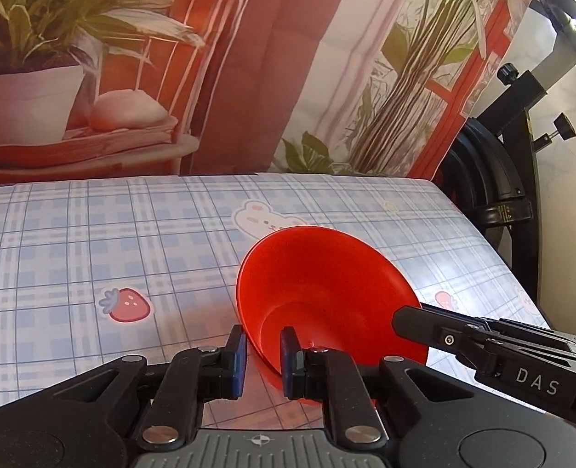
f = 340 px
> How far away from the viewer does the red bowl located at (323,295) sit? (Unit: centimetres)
21.1 centimetres
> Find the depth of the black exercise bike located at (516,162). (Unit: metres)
0.564 metres
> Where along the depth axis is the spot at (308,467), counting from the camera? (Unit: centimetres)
4.8 centimetres
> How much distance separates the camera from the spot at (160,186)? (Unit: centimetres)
25.5 centimetres
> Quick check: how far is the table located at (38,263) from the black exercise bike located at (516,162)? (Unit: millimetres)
753 millimetres
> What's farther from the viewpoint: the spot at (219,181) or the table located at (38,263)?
the spot at (219,181)
